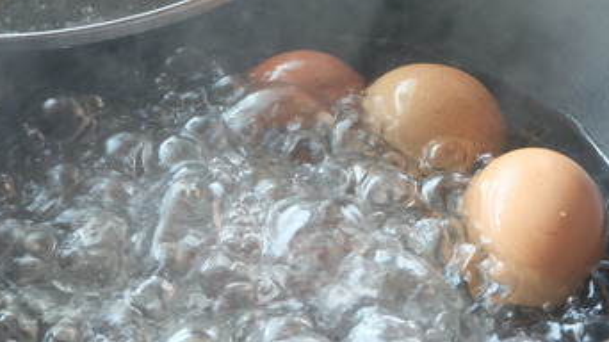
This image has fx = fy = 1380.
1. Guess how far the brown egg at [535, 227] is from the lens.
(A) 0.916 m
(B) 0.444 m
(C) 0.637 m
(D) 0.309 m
(B)
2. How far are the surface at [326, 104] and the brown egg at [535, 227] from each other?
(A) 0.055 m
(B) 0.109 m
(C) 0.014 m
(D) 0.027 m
(B)
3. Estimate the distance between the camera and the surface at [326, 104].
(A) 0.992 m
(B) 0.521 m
(B)
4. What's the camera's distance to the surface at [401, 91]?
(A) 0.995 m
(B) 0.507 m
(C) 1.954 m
(B)
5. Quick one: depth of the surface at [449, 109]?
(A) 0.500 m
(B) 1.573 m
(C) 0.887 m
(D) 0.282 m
(A)
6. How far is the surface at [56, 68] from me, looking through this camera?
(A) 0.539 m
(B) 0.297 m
(A)
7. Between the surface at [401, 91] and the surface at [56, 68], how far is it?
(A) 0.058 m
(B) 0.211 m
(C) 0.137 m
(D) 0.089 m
(C)
